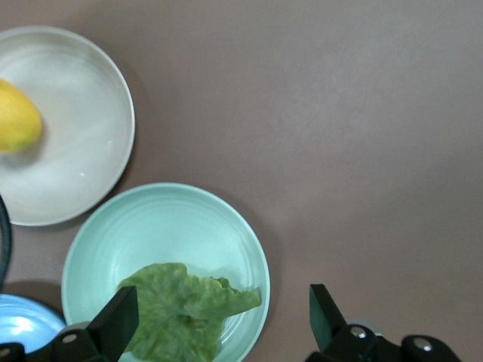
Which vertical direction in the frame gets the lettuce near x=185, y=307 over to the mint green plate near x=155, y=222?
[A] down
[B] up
[B] up
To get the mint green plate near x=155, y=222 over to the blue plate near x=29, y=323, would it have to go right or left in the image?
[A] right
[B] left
[B] left
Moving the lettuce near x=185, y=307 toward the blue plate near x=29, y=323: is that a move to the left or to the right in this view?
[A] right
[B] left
[B] left
